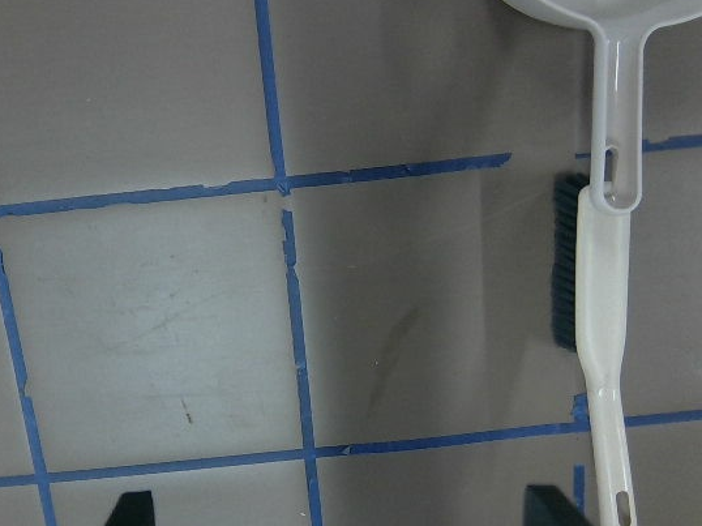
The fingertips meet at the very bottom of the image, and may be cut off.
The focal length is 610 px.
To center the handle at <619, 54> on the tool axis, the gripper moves 8 inches right and 7 inches up.
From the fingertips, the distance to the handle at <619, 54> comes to 15 inches.
